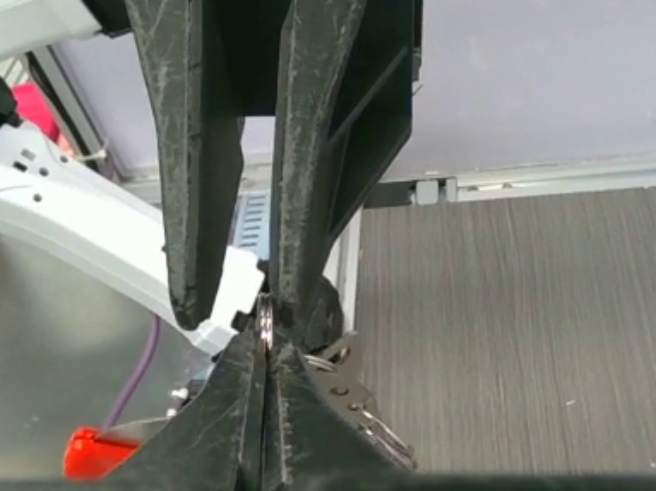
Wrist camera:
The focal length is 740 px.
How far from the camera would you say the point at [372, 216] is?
Somewhere near 731 mm.
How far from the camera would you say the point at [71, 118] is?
Somewhere near 781 mm.
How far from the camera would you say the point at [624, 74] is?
Somewhere near 707 mm.
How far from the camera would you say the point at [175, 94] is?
Somewhere near 150 mm.
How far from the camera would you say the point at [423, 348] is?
Somewhere near 621 mm.
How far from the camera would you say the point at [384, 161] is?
Somewhere near 197 mm.
